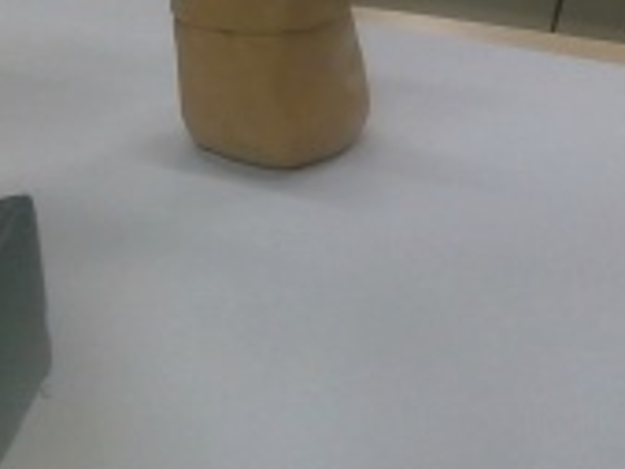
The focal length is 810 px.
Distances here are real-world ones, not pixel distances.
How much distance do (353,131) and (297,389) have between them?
0.497 ft

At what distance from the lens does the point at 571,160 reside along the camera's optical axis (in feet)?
1.102

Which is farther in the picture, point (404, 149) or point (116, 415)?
point (404, 149)

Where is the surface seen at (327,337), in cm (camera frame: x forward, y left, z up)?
(24.5, -0.5, -3.1)

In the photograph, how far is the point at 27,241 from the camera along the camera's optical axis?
8.5cm

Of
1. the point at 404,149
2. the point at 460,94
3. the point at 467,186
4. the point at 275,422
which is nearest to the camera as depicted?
the point at 275,422

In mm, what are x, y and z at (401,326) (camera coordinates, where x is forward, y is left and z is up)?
(248, -27, -28)

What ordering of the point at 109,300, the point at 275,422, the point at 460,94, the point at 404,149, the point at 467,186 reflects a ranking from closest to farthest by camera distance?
the point at 275,422 < the point at 109,300 < the point at 467,186 < the point at 404,149 < the point at 460,94

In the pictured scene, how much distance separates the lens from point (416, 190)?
322mm

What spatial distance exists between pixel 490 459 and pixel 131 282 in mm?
134

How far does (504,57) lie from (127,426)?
32.0cm

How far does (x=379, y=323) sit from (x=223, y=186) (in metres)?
0.109

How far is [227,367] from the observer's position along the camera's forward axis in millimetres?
237

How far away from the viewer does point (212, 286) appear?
0.893ft

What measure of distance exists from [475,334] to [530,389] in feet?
0.090

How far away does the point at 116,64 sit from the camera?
47.0 centimetres

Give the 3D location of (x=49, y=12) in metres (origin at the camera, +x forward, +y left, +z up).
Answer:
(0.568, 0.185, 0.158)

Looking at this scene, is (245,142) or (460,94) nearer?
(245,142)

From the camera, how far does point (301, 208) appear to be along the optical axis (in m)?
0.312

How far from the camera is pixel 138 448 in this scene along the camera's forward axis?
0.698ft

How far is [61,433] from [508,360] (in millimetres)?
124

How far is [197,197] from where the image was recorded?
1.064 ft
